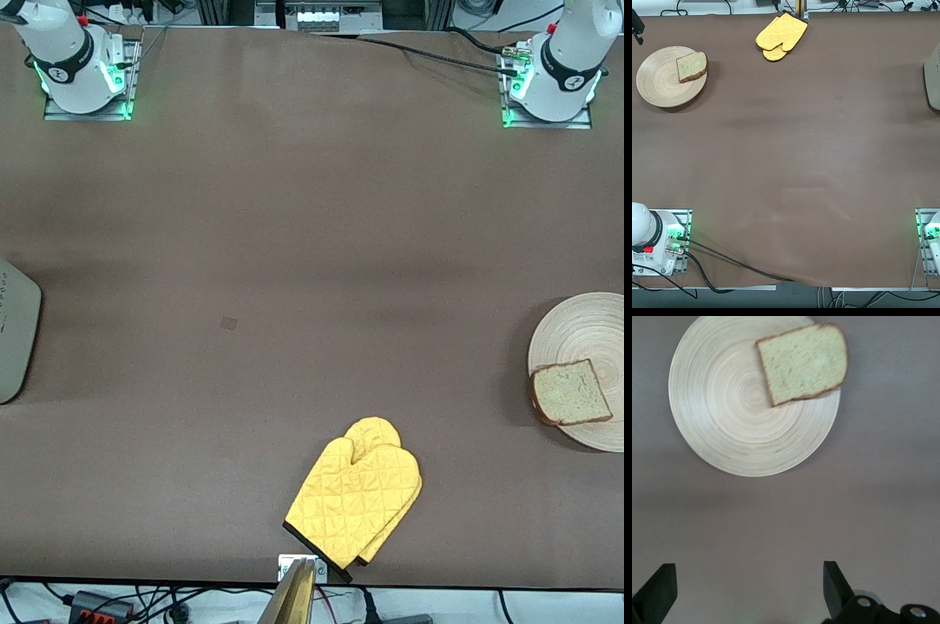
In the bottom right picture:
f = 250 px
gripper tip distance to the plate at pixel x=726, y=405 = 369 millimeters
